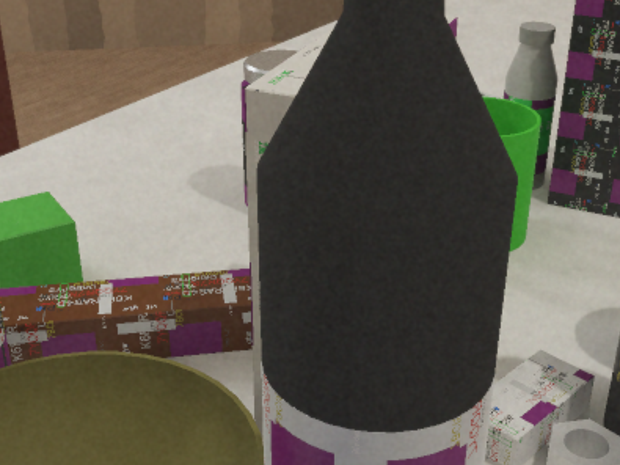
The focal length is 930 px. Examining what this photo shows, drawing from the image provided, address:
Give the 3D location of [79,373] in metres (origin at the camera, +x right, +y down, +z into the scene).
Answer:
(-0.129, 0.079, 0.521)

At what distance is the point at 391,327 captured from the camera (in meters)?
0.292

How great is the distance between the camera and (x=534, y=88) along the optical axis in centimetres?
79.1

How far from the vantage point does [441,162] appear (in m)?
0.277

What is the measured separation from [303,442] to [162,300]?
295 mm

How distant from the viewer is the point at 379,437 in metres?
0.313

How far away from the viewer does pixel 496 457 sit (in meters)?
0.519

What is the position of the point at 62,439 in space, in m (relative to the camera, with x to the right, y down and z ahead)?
(-0.137, 0.114, 0.515)

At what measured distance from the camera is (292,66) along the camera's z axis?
17.75 inches

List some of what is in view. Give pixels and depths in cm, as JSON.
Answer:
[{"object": "box", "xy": [609, 90], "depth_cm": 74.6}]

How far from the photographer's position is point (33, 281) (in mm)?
659

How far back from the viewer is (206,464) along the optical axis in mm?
491
